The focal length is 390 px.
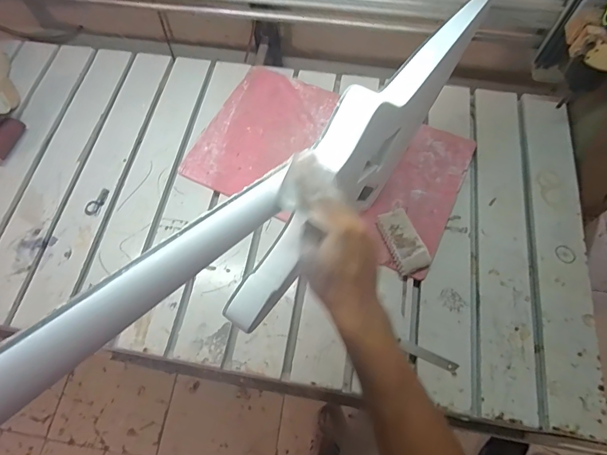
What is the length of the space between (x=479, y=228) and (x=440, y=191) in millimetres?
102

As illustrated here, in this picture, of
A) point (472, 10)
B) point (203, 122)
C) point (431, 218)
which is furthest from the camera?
point (203, 122)

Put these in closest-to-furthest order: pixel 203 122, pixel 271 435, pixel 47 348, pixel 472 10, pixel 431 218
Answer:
1. pixel 47 348
2. pixel 472 10
3. pixel 431 218
4. pixel 203 122
5. pixel 271 435

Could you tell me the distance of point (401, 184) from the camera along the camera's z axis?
793 mm

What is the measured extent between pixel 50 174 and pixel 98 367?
87.4 cm

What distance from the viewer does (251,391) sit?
54.67 inches

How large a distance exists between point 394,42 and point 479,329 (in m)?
0.713

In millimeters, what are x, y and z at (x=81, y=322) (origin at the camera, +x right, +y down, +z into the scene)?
(-128, 55, 222)

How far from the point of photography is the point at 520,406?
0.641 m

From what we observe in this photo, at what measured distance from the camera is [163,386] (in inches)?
54.38

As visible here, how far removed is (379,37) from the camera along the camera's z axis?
1002mm

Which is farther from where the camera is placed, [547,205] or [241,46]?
[241,46]

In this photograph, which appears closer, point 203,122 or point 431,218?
point 431,218

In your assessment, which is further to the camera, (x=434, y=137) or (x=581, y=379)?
(x=434, y=137)

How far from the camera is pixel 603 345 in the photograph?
4.735 ft

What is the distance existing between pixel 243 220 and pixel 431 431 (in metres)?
0.241

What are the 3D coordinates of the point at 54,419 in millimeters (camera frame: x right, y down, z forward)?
(-868, 671, 1340)

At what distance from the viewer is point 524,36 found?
2.651 ft

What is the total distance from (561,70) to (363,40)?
0.464m

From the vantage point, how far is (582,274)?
71.7cm

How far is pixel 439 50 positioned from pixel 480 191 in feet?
1.088

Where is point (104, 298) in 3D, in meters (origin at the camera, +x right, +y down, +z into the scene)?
(-0.120, 0.043, 0.233)

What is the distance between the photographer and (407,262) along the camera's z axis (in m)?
0.704
